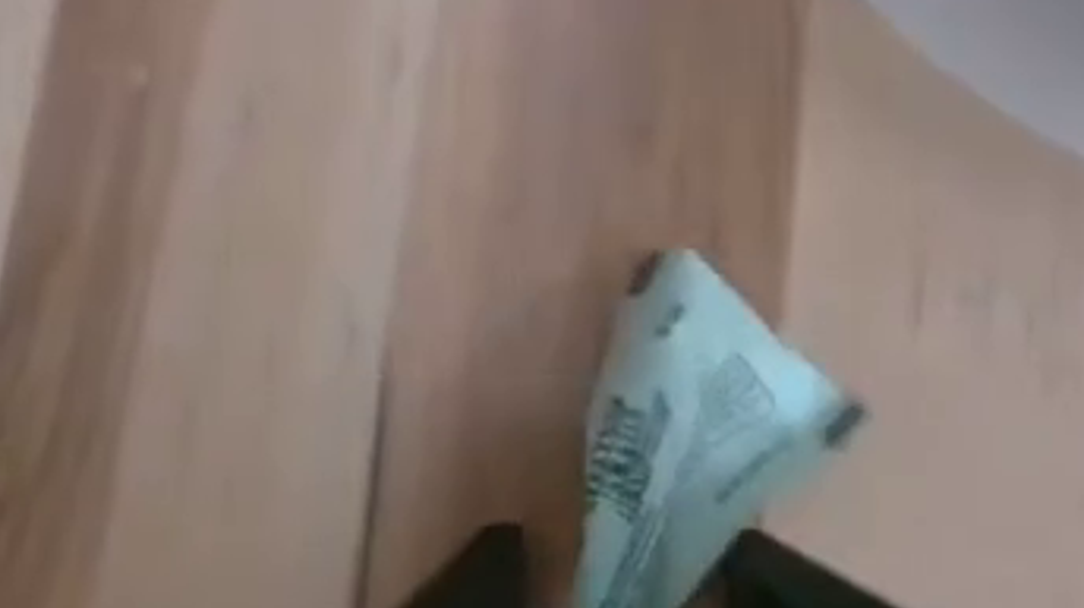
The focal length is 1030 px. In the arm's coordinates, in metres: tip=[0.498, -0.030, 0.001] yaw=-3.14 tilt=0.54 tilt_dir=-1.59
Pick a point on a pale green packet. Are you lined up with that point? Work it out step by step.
Pale green packet: pixel (716, 420)
Spot straight below the gripper: (639, 563)
Offset right in the image ≈ 0.006 m
Offset up in the image ≈ 0.014 m
Image right, in the arm's axes = (cos(yaw), sin(yaw)) = (cos(-3.14), sin(-3.14)) = (-1.000, -0.002)
Image up, in the arm's axes = (-sin(yaw), cos(yaw)) = (0.002, -1.000)
Move = offset right × image right + offset up × image up = 0.006 × (-1.000, -0.002) + 0.014 × (0.002, -1.000) = (-0.006, -0.014) m
Target = tip + move = (0.498, -0.030) + (-0.006, -0.014) = (0.492, -0.044) m
Distance to move = √((-0.006)² + (-0.014)²) = 0.015 m
Lined up (within 0.02 m)? 0.015 < 0.02, so yes
